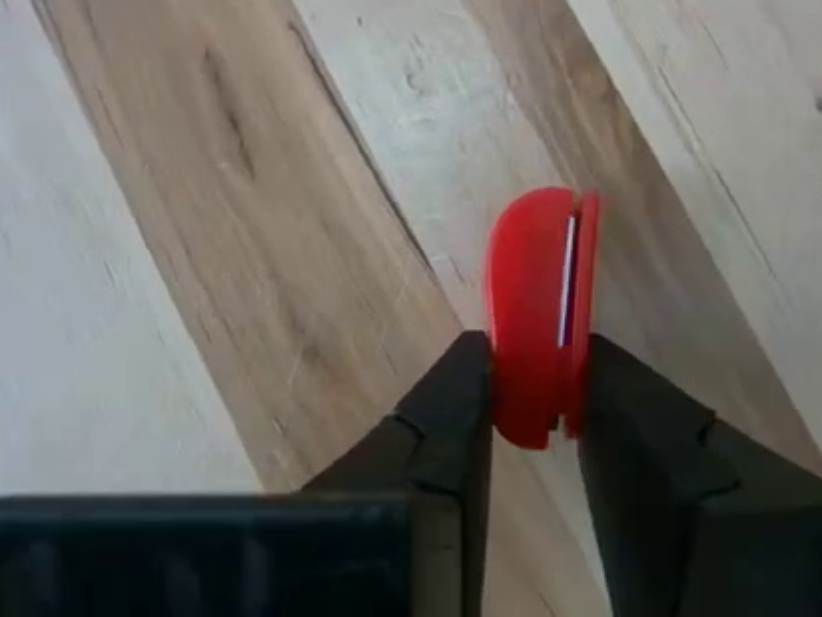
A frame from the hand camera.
What would you say the width of the small red stapler remover is in millimeters? Use a full sentence.
A gripper closing on the small red stapler remover needs an opening of about 15 mm.
If I'm looking through this camera, how far away is the small red stapler remover in millimeters? Use a full sentence.
The estimated depth of the small red stapler remover from the camera is 96 mm.
how long is the thing, the small red stapler remover
Measure in millimeters. Use a full sentence.
The estimate for the length of the small red stapler remover is 41 mm.
